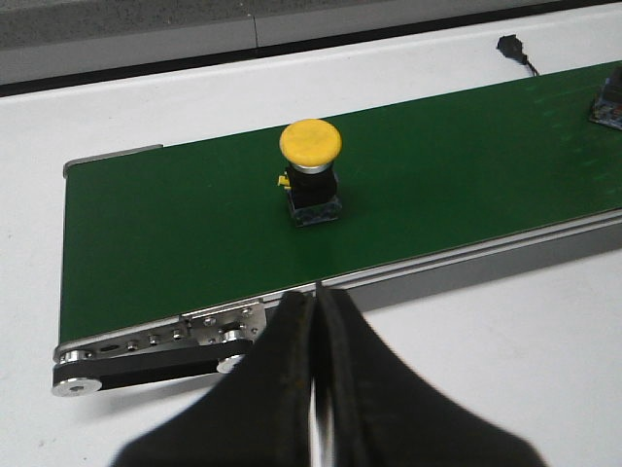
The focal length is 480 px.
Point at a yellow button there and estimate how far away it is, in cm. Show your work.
Position in the image: (309, 143)
Opposite edges: (280, 143), (341, 143)
Span in the image = 341 − 280 = 61 px
Physical span ≈ 3.7 cm
Depth = focal length × physical span / span in the image = 480 × 3.7 / 61 = 29.1 cm
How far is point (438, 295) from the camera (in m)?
0.387
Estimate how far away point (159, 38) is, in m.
0.520
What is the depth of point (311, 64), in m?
0.557
